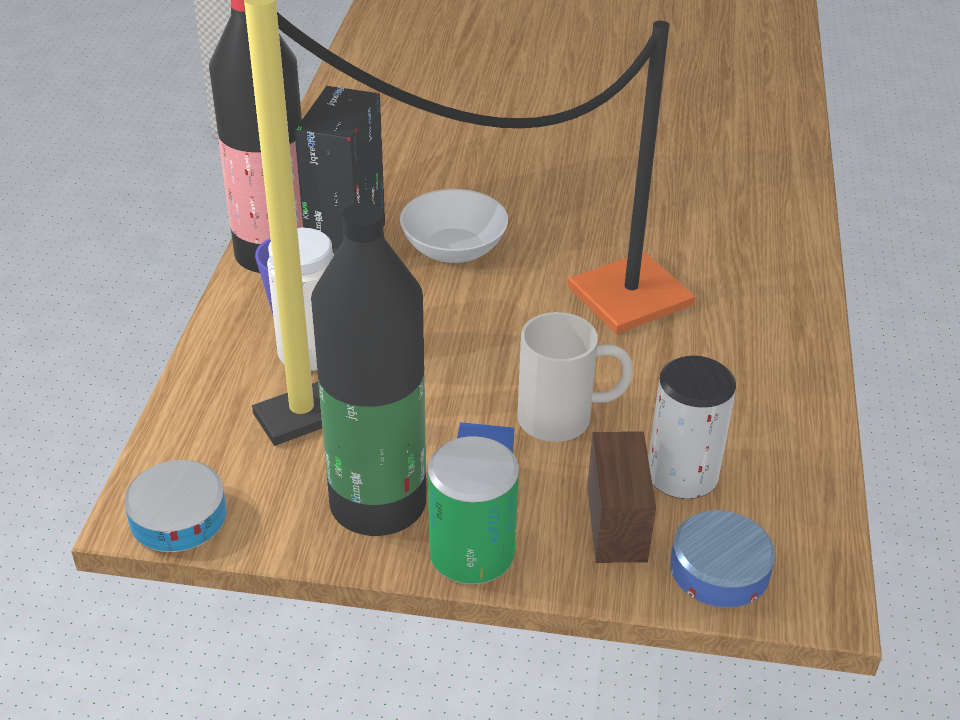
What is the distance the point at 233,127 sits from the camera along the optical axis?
4.308 ft

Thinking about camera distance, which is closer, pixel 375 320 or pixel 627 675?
pixel 375 320

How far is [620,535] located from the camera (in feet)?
3.609

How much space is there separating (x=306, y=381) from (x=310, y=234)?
145 mm

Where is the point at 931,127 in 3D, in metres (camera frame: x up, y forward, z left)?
(0.562, 3.142, -1.092)

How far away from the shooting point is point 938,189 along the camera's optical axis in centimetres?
293.6

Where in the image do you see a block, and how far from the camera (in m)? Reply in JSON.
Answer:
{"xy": [620, 497], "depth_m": 1.087}

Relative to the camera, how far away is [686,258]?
1.461 m

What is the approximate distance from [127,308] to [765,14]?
135.5 cm

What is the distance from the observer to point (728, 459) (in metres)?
1.220

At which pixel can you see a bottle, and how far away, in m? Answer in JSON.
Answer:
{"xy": [371, 380], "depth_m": 1.023}

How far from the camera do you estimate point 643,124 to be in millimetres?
1263

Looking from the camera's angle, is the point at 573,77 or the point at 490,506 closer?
the point at 490,506

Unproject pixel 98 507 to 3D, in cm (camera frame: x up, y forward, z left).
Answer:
(-13.2, 116.3, 34.2)

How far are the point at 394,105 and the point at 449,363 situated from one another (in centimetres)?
52.3

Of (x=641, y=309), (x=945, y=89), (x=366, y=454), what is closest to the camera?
(x=366, y=454)

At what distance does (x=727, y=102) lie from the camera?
1727 mm

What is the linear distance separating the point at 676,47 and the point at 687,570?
0.990m

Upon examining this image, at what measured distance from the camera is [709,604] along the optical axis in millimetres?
1084
